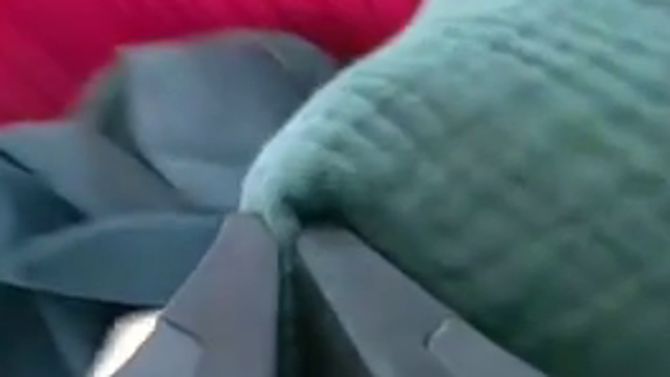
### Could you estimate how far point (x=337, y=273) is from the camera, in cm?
8.5

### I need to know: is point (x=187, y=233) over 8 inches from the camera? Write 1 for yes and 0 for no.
1

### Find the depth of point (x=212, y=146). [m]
0.380

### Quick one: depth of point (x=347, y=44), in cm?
45.0

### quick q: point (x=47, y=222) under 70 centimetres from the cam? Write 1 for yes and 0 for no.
1

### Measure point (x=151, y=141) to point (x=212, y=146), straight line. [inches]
1.4

